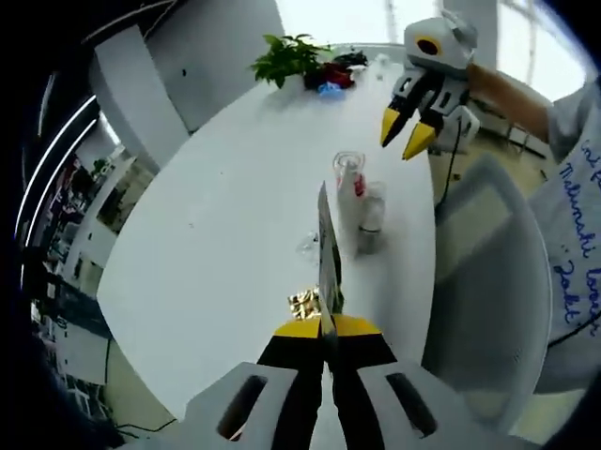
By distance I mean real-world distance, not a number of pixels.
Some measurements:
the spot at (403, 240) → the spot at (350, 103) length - 64 centimeters
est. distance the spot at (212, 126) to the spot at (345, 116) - 75 centimeters
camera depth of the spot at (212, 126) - 87 centimeters
